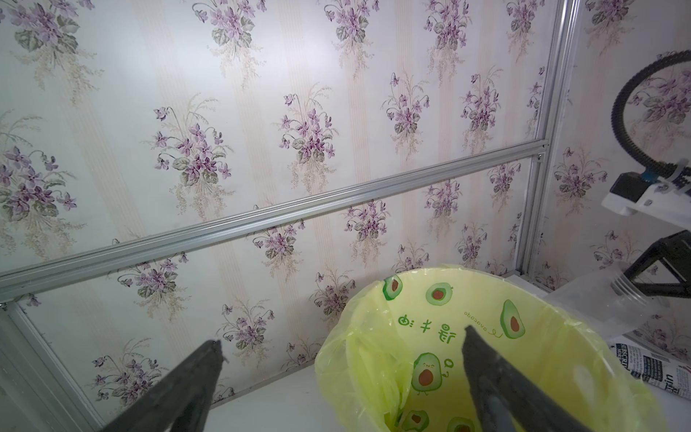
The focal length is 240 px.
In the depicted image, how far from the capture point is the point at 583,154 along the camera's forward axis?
648mm

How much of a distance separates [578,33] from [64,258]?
44.84 inches

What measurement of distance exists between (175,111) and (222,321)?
387 mm

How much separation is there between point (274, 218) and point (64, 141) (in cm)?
31.5

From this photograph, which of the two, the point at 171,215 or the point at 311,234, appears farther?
the point at 311,234

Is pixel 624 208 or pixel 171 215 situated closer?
pixel 624 208

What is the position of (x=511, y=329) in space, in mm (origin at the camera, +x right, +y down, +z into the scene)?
(226, 145, 341)

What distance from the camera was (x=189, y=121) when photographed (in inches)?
16.01

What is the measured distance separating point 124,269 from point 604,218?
42.32 inches

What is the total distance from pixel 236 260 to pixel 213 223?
87 millimetres

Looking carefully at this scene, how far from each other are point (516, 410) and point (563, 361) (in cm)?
31.4

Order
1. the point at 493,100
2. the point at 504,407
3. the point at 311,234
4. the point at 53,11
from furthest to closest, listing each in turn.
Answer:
the point at 493,100 → the point at 311,234 → the point at 53,11 → the point at 504,407

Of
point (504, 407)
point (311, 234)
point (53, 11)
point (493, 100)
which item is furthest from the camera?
point (493, 100)

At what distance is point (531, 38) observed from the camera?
2.007 ft

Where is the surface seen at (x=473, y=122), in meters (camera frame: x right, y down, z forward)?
(0.329, -0.227, 0.633)

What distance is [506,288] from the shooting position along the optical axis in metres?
0.347

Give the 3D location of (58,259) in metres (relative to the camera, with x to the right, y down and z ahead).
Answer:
(-0.442, 0.062, 0.372)

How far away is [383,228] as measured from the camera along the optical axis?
0.627 metres

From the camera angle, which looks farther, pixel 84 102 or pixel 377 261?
pixel 377 261

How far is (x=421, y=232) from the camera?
2.238 ft

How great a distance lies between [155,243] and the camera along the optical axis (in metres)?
0.409

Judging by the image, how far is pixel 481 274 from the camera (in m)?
0.368

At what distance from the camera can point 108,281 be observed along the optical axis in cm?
41.2
